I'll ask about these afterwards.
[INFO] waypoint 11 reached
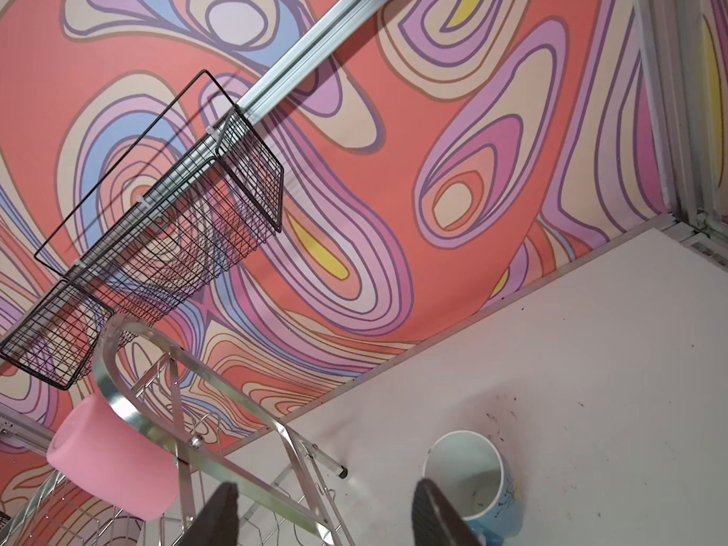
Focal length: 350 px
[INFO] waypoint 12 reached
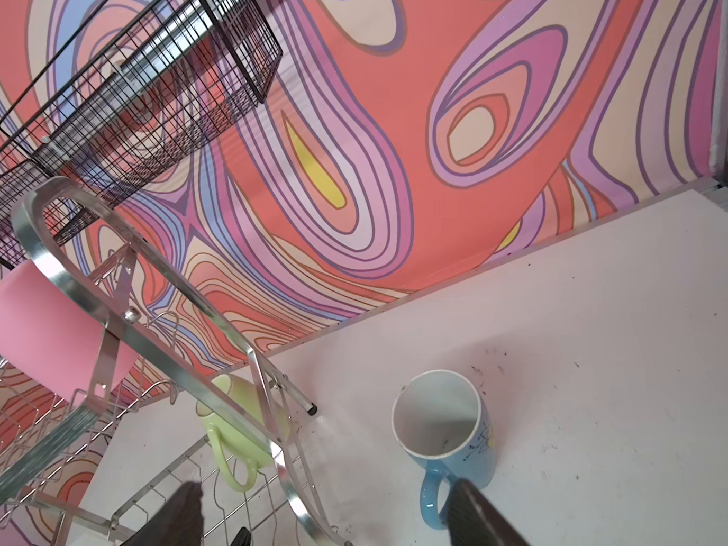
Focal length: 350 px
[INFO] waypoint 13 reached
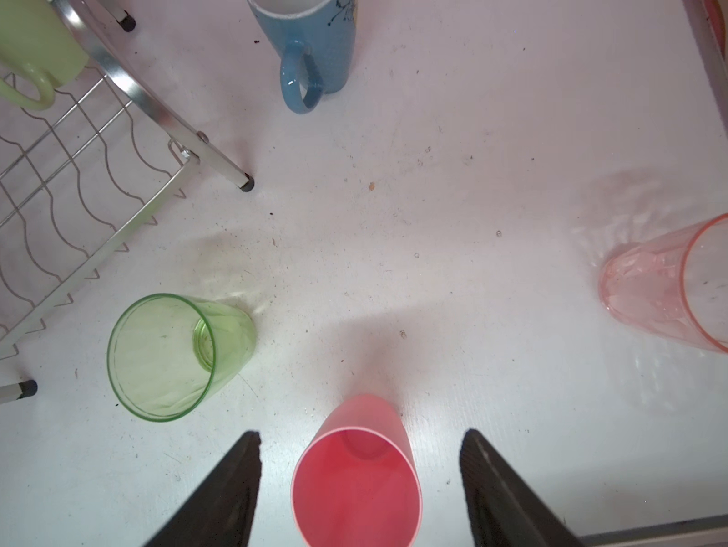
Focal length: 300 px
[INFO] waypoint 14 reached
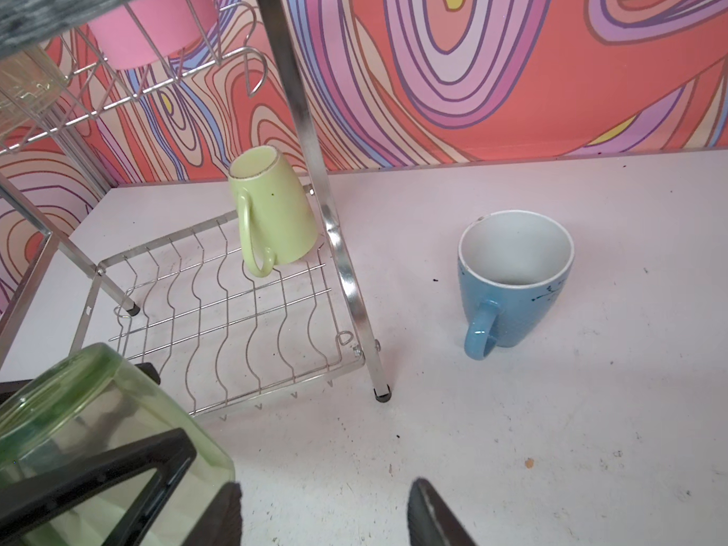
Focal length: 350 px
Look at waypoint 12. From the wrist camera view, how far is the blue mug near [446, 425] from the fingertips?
32.6 centimeters

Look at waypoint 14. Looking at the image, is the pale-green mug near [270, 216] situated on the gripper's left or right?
left

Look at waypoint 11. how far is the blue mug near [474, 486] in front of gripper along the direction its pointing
21.3 centimeters

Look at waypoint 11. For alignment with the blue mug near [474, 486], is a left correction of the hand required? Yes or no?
no

